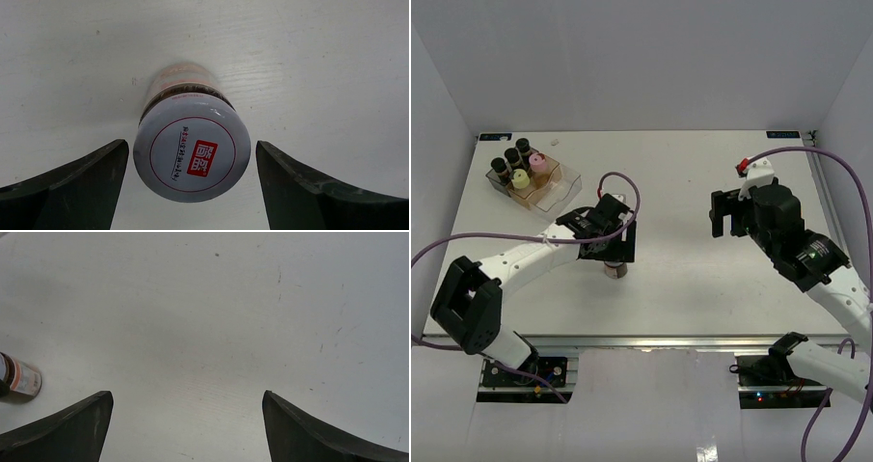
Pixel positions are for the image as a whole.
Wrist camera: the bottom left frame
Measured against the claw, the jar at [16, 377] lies left.
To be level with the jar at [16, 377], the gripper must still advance 12.3 centimeters.
